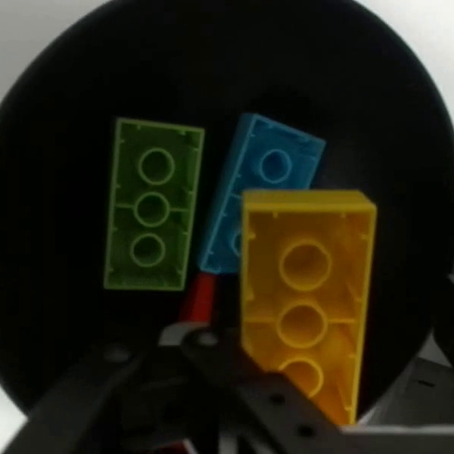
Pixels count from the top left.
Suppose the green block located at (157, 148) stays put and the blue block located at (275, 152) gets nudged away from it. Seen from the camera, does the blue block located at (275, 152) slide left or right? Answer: right
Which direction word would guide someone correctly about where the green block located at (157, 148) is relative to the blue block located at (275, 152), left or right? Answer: left
